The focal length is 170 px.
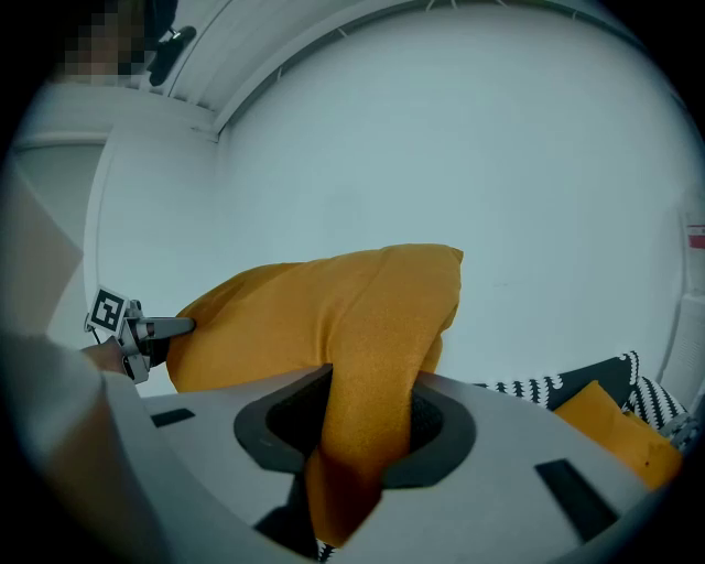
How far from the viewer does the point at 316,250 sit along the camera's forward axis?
741mm

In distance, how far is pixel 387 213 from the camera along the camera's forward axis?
22.71 inches

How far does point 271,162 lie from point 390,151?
75.7cm

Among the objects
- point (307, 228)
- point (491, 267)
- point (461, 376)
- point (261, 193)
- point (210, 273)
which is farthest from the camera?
point (210, 273)

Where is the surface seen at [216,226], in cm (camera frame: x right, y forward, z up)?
(-127.9, 124.7, 51.6)

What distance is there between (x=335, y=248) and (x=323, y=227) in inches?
4.56

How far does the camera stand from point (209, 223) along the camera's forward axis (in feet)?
4.24

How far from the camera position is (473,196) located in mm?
433

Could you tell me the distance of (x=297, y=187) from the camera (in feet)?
2.49

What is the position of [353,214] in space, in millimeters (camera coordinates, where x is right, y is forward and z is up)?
(-3, 641, 272)

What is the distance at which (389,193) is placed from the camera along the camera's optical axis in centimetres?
56.3

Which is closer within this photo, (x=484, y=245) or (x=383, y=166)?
(x=484, y=245)

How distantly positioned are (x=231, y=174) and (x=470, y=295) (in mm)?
1790

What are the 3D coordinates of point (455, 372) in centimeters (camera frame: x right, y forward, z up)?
(37.4, 51.2, -33.6)

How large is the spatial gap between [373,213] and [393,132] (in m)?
0.35

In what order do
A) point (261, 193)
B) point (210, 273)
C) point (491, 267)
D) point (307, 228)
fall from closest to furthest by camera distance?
point (491, 267), point (307, 228), point (261, 193), point (210, 273)

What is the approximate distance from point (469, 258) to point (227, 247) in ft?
5.30

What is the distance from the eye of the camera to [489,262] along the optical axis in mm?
436

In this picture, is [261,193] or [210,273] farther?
[210,273]

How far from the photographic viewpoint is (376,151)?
0.56 meters

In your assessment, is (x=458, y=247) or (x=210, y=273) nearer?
(x=458, y=247)

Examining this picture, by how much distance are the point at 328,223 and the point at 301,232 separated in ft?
0.55

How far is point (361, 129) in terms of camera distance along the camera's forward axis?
573 millimetres
